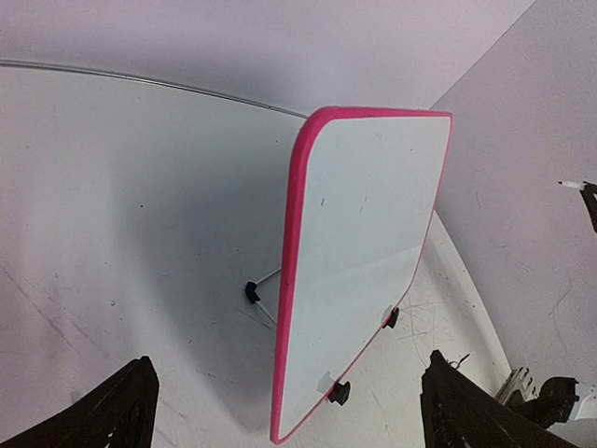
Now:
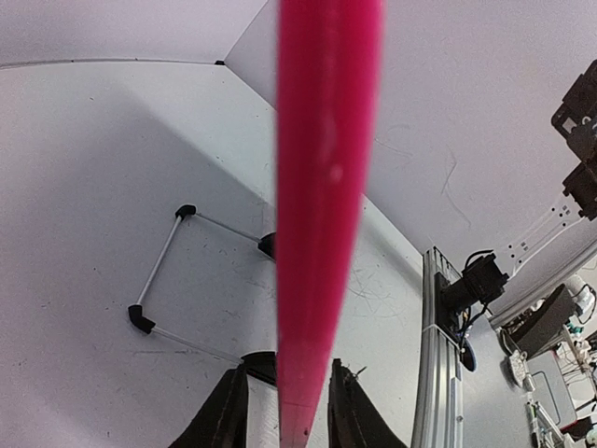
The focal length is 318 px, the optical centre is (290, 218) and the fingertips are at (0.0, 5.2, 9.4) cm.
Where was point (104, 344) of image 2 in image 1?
[220, 294]
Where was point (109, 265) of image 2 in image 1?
[248, 252]
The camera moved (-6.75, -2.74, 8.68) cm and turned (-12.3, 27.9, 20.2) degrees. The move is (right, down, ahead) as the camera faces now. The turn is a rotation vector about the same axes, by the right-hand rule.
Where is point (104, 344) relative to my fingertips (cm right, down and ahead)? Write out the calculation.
Same point in image 1: (220, 294)
Lens distortion: too large to triangulate
Estimated depth ≈ 19.4 cm
Right of the camera ≈ -13.7 cm
Down from the camera ≈ 9.3 cm
Offset = (right, down, depth) − fingertips = (-13.7, 9.3, 19.4) − (0.0, 5.2, 9.4) = (-13.7, 4.1, 10.0) cm
Between the fingers? no
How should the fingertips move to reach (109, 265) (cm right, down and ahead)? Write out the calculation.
Same point in image 1: (248, 252)
Lens distortion: too large to triangulate
Estimated depth ≈ 23.9 cm
Right of the camera ≈ -15.4 cm
Down from the camera ≈ 4.0 cm
Offset = (right, down, depth) − fingertips = (-15.4, 4.0, 23.9) − (0.0, 5.2, 9.4) = (-15.4, -1.2, 14.5) cm
Between the fingers? no
